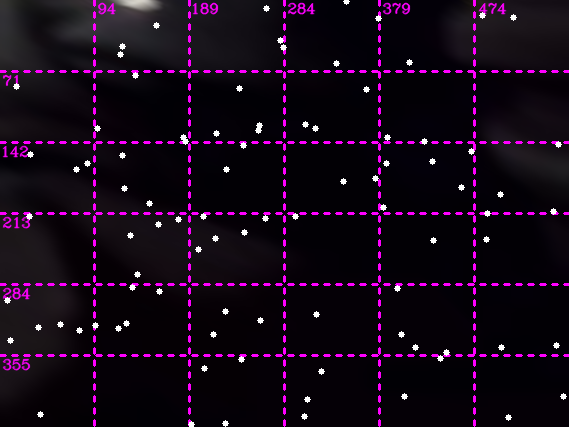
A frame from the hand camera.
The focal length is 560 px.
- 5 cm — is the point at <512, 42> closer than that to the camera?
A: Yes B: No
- B
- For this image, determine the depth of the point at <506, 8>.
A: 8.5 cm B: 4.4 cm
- A
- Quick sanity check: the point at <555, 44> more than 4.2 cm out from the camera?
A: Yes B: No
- A
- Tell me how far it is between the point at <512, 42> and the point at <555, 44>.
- 0.7 cm
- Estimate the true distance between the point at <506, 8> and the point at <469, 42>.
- 0.9 cm
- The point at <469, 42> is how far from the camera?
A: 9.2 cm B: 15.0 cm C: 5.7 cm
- A
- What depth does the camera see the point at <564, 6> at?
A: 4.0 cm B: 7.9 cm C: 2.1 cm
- B
